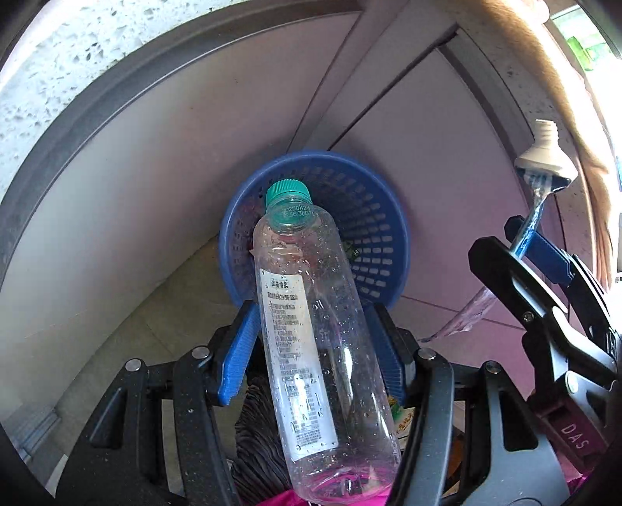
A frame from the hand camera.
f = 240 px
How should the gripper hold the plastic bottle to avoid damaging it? It should squeeze the bottle gently from both sides, since the thin plastic can dent or crumple.
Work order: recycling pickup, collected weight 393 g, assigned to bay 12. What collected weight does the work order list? The work order lists a collected weight of 393 g.
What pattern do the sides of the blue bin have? They have a grid of small holes.
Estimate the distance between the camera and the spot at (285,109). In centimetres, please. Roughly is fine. 22 centimeters
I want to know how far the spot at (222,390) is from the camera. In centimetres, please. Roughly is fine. 6 centimeters
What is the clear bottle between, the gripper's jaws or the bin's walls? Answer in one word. Jaws
